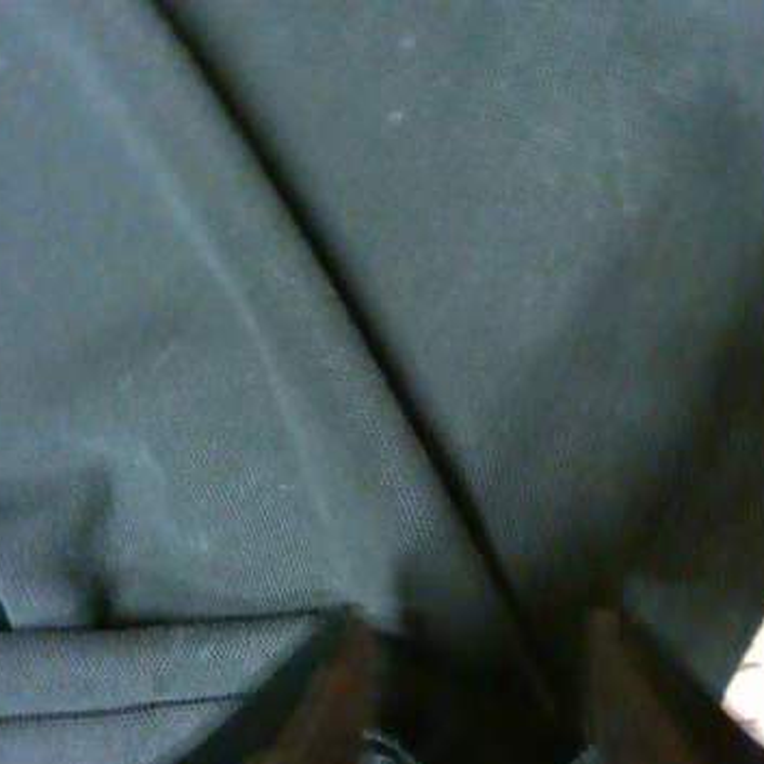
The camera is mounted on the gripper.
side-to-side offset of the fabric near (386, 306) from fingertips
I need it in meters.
From here, 0.015 m left.

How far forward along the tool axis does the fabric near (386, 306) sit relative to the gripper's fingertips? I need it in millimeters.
The fabric near (386, 306) is 36 mm ahead.

